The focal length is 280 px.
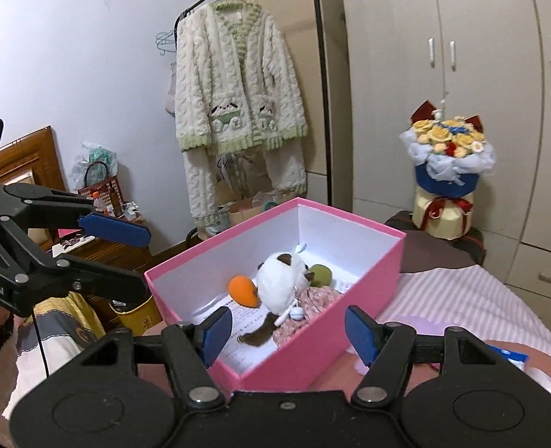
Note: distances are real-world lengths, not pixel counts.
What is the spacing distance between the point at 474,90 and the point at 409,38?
27.9cm

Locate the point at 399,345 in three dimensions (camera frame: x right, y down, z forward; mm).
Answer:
(39, 38, 77)

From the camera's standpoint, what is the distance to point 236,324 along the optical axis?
38.6cm

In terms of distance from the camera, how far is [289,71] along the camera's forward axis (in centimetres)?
110.2

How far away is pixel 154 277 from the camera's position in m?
0.34

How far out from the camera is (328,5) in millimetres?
990

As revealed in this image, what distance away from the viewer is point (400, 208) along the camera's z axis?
1.04 meters

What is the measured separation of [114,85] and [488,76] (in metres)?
1.66

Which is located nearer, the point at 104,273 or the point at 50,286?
the point at 50,286

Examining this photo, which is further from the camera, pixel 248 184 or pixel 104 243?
pixel 248 184

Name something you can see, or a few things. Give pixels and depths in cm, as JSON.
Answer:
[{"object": "flower bouquet", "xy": [448, 161], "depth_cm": 60.9}, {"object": "fluffy cardigan", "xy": [238, 104], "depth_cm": 103.6}, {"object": "pink box", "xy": [322, 345], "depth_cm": 27.2}, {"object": "striped bedspread", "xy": [455, 295], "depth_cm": 38.0}, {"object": "floral cloth", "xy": [314, 301], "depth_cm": 35.7}]

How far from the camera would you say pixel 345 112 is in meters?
1.24

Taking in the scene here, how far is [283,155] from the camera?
4.377 ft

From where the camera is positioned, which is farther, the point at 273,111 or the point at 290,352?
the point at 273,111

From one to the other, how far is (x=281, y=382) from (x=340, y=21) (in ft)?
4.57

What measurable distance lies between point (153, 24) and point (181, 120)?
0.87 metres

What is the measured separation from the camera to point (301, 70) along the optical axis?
46.32 inches

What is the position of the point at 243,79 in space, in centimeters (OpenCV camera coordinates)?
(-13.2, -59.0, 104.8)
